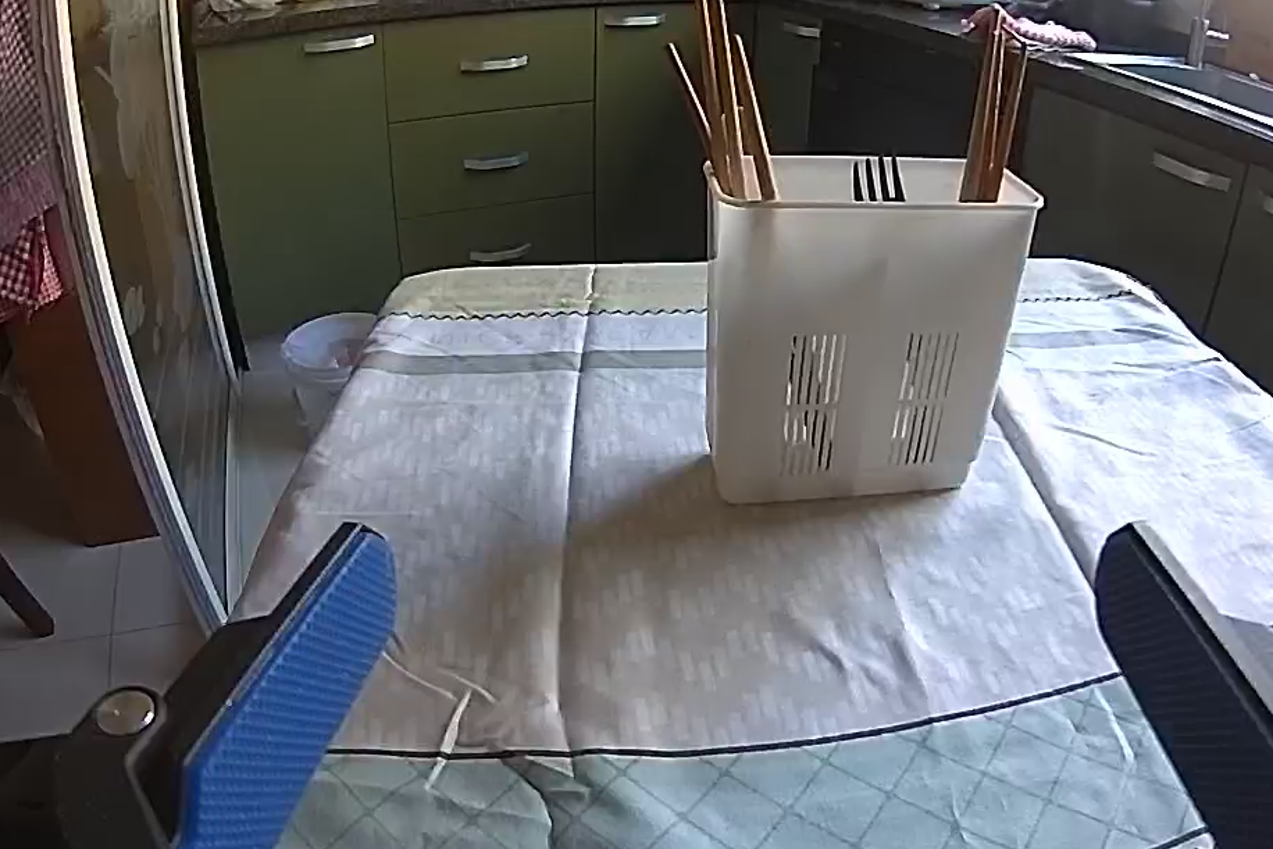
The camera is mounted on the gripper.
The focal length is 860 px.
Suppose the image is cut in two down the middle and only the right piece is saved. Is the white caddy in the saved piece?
yes
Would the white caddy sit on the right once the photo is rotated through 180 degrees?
no
